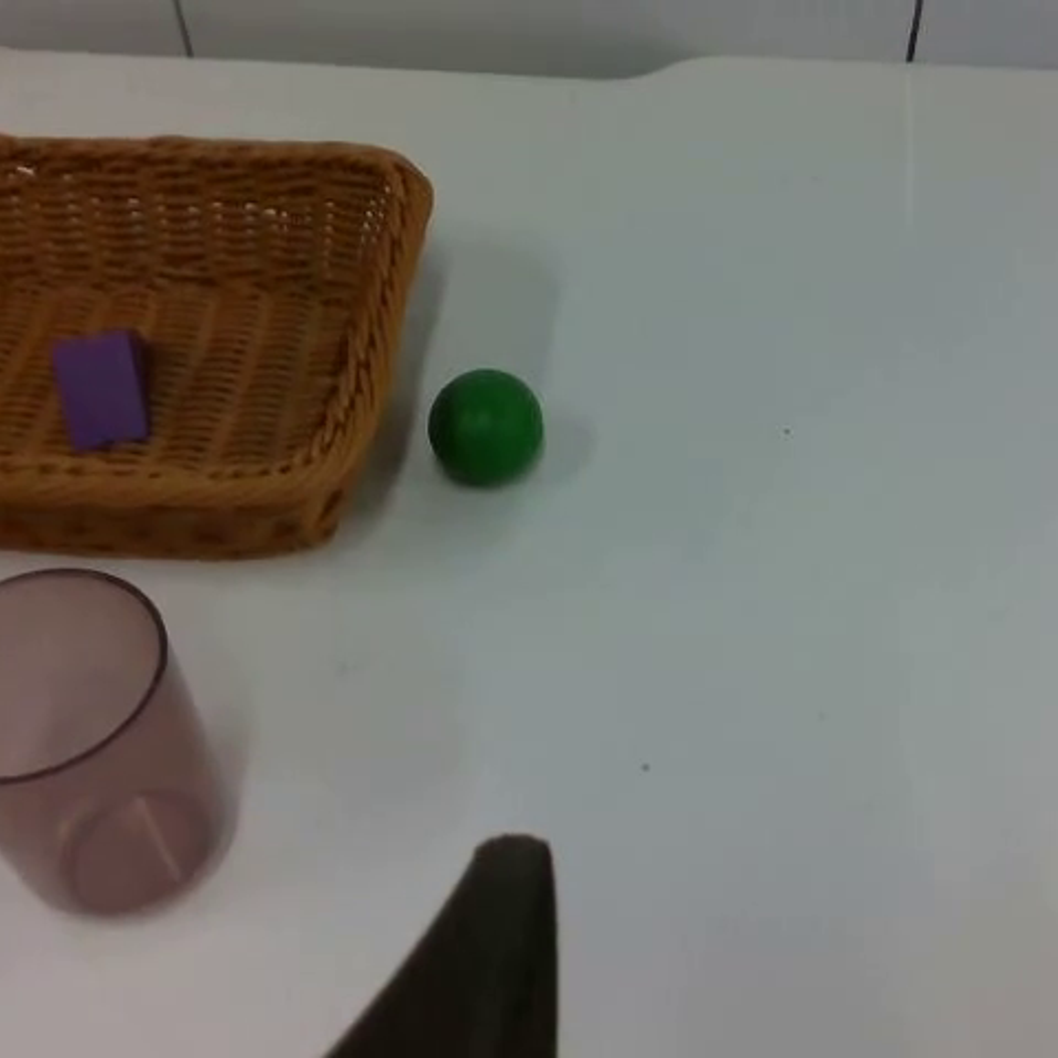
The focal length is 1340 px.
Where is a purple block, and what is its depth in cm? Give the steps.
Position in the image: (102, 386)
Opposite edges: (96, 335), (109, 446)
Apparent span = √((109 − 96)² + (446 − 335)²) = 112 px
Actual span ≈ 4.3 cm
Depth = focal length × actual span ÷ apparent span = 1340 × 4.3 ÷ 112 = 51.4 cm
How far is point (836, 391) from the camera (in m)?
0.567
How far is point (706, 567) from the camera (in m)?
0.503
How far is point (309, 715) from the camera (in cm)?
45.9
